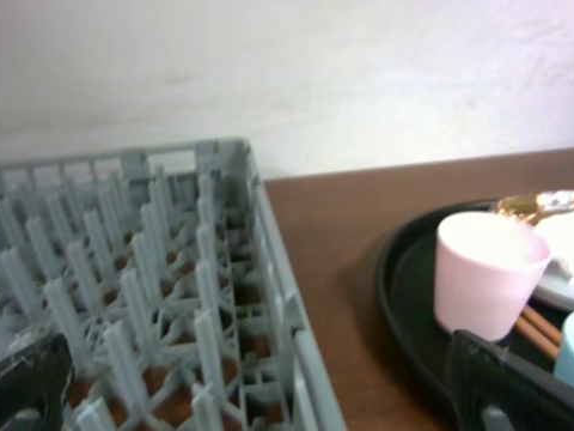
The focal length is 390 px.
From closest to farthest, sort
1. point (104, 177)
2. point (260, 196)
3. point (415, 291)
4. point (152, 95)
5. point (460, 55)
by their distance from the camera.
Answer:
point (260, 196) < point (415, 291) < point (104, 177) < point (152, 95) < point (460, 55)

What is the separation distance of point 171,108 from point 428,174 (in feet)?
1.342

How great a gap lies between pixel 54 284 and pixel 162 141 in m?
0.354

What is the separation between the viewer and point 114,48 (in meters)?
0.507

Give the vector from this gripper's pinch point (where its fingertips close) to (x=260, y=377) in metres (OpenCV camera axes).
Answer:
(-0.012, 0.083, 0.184)

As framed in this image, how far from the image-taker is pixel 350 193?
0.579m

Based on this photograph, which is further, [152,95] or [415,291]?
[152,95]

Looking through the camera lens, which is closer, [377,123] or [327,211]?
[327,211]

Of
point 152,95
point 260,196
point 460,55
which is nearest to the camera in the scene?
point 260,196

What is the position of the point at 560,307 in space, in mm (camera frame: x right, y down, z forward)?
(233, 78, 344)

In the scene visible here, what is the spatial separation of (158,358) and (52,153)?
1.353 feet

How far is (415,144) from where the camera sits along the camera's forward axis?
0.649 m

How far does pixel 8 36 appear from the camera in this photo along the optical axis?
0.477 m

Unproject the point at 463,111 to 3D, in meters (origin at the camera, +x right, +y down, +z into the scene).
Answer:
(0.281, -0.165, 0.637)

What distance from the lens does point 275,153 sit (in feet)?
2.028

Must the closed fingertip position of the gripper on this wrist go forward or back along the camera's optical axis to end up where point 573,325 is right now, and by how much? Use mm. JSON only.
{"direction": "forward", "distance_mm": 127}

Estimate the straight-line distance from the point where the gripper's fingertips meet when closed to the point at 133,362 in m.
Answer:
0.176

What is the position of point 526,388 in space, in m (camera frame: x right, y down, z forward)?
(0.042, 0.030, 0.070)

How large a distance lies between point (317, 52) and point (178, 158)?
0.249 m

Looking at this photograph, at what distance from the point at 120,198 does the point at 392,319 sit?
365 millimetres

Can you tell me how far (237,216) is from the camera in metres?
0.505

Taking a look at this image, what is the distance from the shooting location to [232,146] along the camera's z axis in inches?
19.79

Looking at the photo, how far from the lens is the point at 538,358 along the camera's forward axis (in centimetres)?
30.7

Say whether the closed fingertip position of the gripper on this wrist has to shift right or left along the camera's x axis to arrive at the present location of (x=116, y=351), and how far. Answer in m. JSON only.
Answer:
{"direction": "left", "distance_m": 0.093}

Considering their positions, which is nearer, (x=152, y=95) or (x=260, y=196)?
(x=260, y=196)

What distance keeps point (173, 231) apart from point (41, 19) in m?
0.323

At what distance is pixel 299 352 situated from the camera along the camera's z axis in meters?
0.196
